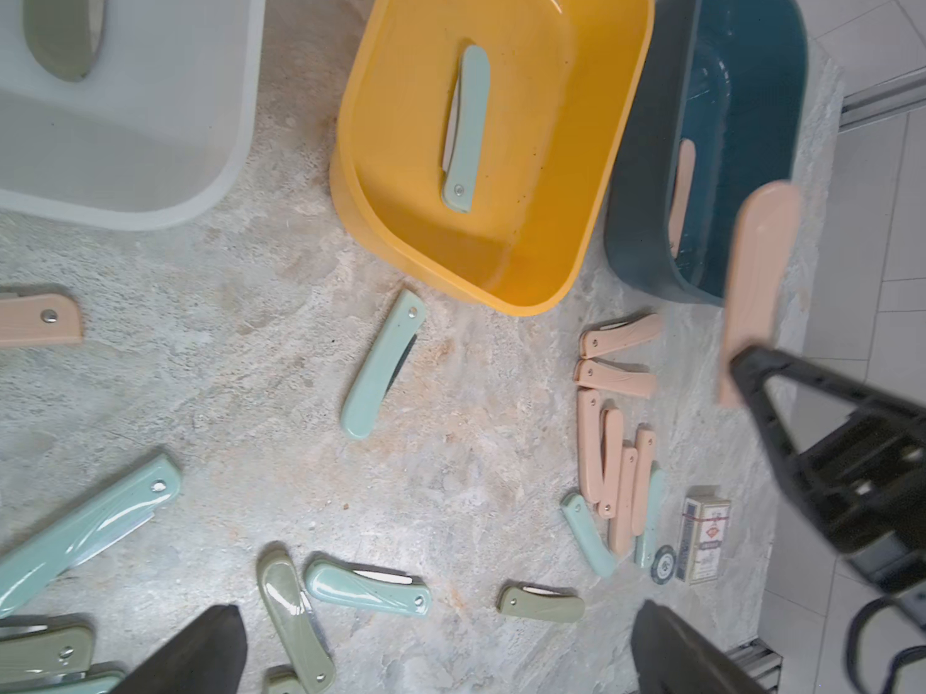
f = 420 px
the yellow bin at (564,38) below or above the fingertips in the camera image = above
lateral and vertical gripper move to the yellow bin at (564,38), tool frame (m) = right by 0.091, then up by 0.158
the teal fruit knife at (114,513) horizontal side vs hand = left
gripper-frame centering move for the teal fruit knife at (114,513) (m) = left by 0.166, then down by 0.065
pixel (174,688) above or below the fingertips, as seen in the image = below
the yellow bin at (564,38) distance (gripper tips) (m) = 0.372
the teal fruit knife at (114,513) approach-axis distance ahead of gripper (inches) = 3.9
